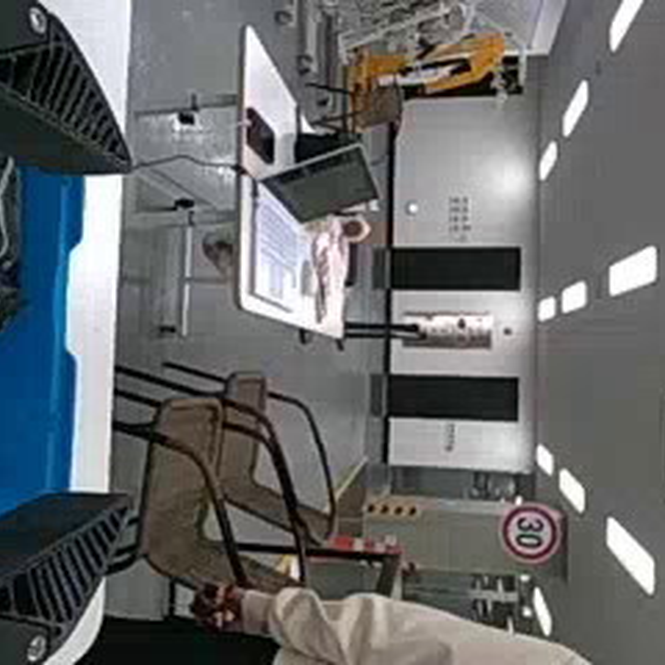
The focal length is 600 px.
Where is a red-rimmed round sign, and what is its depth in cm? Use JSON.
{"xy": [530, 530], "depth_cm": 470.1}
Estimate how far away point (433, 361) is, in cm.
831.0
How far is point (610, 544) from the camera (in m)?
5.68
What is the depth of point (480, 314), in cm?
816.3
